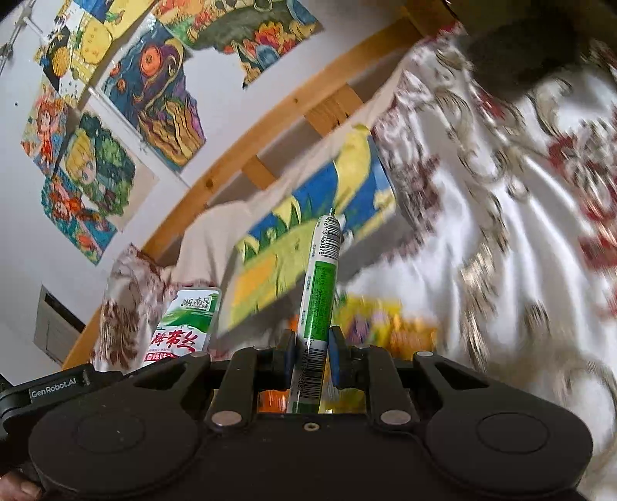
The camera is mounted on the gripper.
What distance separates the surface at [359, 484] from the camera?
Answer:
about 3.8 cm
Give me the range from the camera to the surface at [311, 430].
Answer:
about 5.5 cm
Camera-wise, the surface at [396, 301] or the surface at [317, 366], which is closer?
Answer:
the surface at [317, 366]
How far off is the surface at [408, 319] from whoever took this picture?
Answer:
about 21.1 cm
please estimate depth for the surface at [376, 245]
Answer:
about 27.4 cm
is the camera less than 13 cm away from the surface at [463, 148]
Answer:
no
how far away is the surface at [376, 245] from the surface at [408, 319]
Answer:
about 8.9 cm
